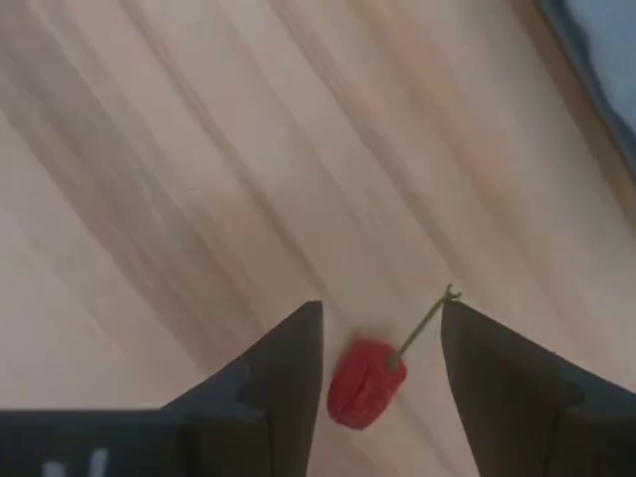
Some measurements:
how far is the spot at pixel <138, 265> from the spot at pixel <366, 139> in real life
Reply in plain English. A straight line from the spot at pixel <366, 139> to the spot at pixel <138, 265> would be 8.4 cm long.
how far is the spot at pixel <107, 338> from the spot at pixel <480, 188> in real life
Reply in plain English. A straight line from the spot at pixel <480, 188> to the spot at pixel <107, 338> would be 13.3 cm long.
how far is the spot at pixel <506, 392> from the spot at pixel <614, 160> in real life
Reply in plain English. A straight line from the spot at pixel <614, 160> to the spot at pixel <506, 392> would be 9.8 cm long.
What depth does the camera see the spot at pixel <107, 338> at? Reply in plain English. The spot at pixel <107, 338> is at a depth of 15.0 cm.
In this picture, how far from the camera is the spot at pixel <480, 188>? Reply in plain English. From where the picture was taken, the spot at pixel <480, 188> is about 13.2 cm away.
